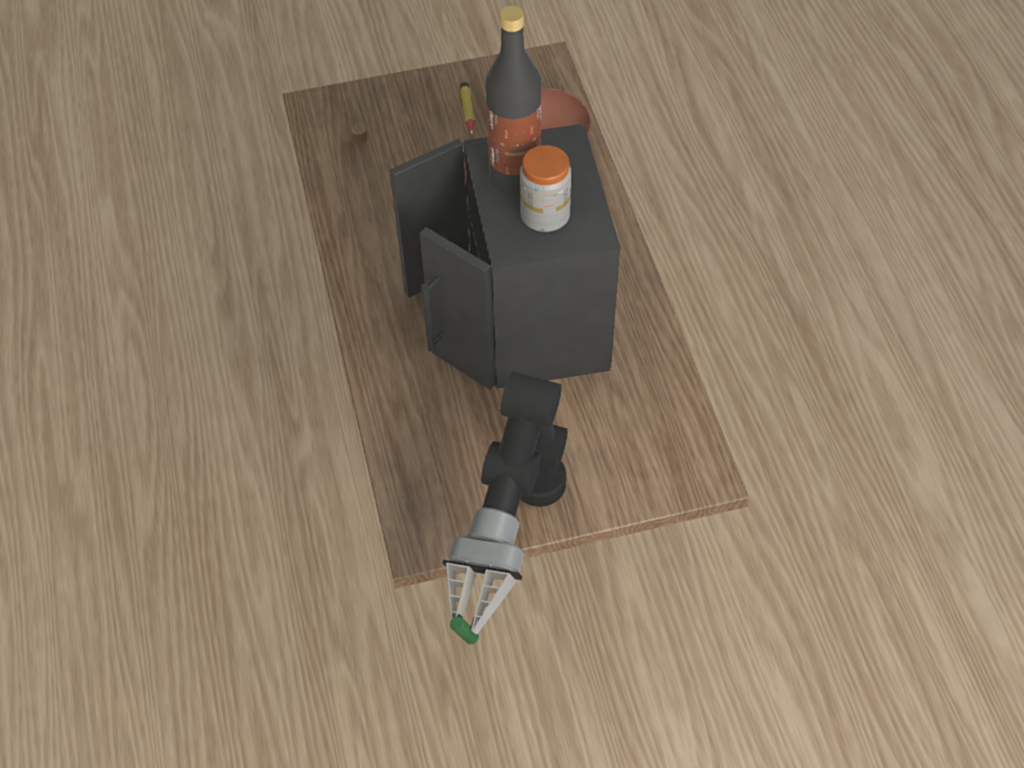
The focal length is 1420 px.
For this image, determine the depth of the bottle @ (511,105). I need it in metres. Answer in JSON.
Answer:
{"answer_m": 1.92}
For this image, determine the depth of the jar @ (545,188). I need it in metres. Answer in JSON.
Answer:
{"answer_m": 1.94}
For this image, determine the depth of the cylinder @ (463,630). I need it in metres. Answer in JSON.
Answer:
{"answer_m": 1.82}
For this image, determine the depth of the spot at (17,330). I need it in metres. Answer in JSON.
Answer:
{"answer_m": 3.24}
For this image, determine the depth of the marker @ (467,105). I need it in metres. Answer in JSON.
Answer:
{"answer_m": 2.56}
